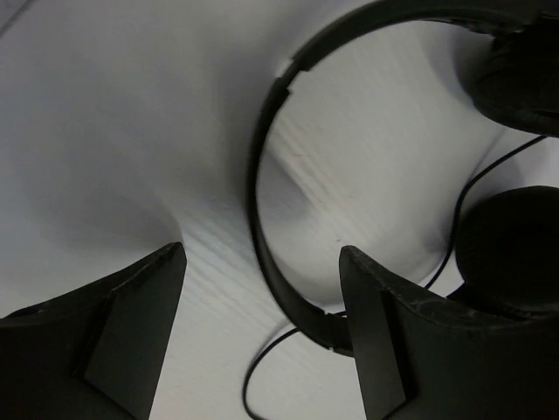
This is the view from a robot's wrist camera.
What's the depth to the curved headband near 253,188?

It's roughly 15.0 cm from the lens.

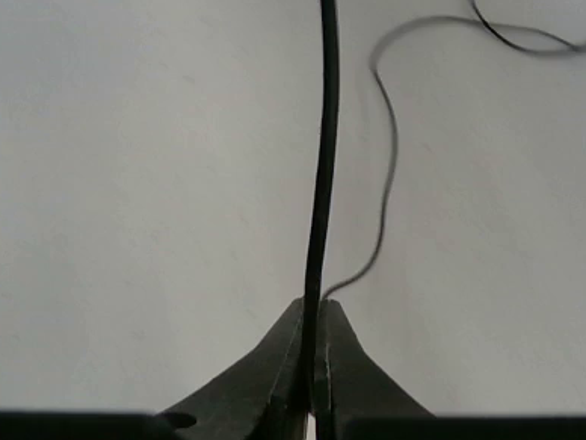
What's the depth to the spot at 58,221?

It's roughly 35.5 cm from the lens.

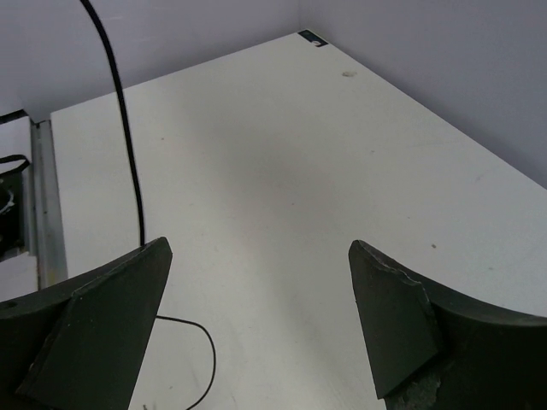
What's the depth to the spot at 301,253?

It's roughly 47.8 cm from the lens.

